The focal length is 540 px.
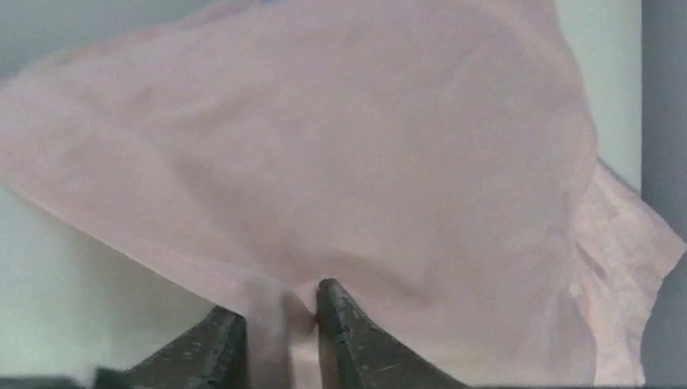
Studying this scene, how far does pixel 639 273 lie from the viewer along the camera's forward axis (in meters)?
0.502

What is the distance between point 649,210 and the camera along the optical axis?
1.705ft

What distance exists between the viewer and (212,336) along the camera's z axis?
0.097 metres

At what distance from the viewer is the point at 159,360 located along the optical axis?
0.086 m

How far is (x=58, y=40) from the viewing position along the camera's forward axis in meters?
0.306

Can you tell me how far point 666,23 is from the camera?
545 mm

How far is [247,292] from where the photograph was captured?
0.436ft

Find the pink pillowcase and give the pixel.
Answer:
(354, 163)
